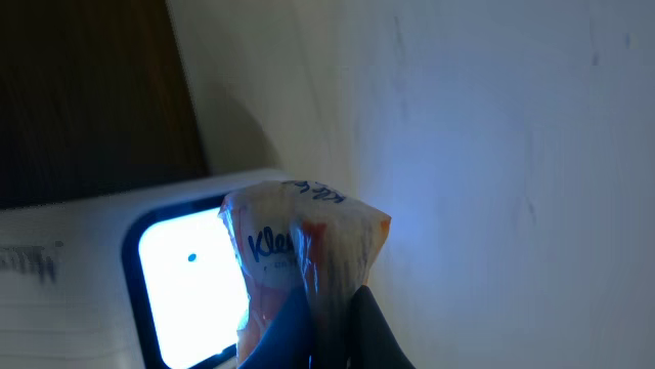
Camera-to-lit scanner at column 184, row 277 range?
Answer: 14 cm
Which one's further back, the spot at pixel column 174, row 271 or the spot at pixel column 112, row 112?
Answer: the spot at pixel column 112, row 112
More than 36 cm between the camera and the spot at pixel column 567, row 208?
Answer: no
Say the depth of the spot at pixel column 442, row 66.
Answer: 16 cm
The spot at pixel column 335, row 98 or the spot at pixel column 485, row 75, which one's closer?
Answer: the spot at pixel column 485, row 75
